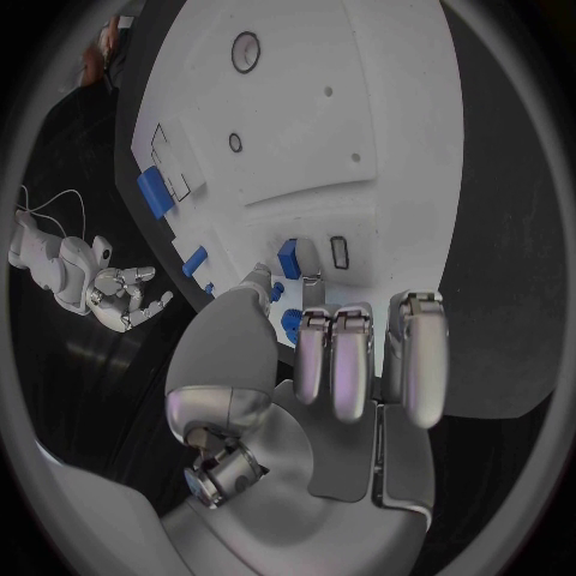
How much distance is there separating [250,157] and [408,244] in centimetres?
11.7

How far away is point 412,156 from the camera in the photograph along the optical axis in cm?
6.0

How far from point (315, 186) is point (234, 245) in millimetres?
127

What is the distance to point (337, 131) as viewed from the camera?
6.7 cm

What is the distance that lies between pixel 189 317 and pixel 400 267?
156.0cm

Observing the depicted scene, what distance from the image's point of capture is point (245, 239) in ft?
0.563

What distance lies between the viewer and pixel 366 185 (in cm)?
8.4

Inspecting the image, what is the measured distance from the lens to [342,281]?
13.2 centimetres

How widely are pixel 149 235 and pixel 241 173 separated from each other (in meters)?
0.488

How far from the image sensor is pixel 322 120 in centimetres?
6.6

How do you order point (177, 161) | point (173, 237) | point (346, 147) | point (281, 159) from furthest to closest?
point (173, 237)
point (177, 161)
point (281, 159)
point (346, 147)

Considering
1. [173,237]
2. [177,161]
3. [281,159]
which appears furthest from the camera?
[173,237]

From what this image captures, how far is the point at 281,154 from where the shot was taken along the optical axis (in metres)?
0.088

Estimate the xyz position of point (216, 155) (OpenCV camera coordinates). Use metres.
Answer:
(-0.065, -0.094, 0.117)

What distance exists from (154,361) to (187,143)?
1508 mm

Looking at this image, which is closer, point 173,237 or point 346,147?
point 346,147

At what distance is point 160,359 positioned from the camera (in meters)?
1.076

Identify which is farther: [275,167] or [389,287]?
[389,287]

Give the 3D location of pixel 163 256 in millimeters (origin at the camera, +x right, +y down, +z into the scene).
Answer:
(-398, -82, 418)

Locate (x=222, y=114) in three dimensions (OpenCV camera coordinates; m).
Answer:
(-0.048, -0.098, 0.084)

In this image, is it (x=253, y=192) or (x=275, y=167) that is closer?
(x=275, y=167)

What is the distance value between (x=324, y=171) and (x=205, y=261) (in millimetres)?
204

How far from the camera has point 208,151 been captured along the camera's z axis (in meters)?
0.118
